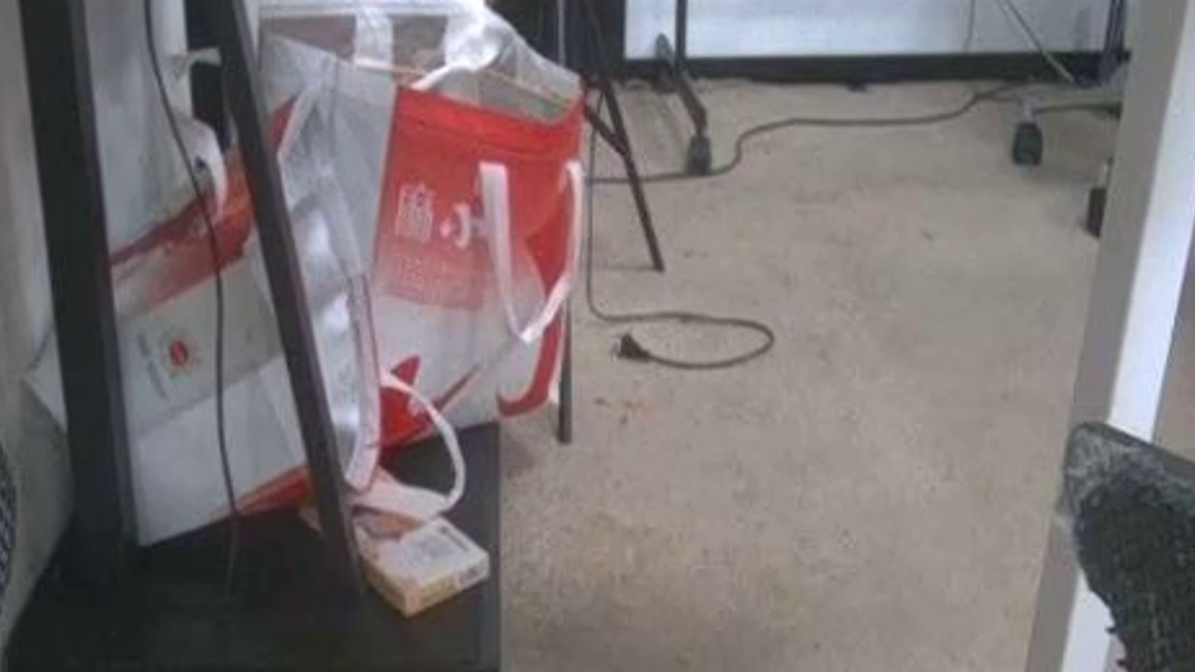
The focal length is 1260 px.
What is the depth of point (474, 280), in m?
1.142
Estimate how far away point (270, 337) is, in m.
1.017
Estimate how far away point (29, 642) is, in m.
1.020
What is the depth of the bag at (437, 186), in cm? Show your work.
Actual size ≈ 22.7 cm
Edge pixels: (349, 216), (582, 138)
Size in pixels = √((582 - 349)² + (216 - 138)²) = 246 px
Depth = focal length × actual size / size in pixels = 1260 × 22.7 / 246 = 116.3 cm
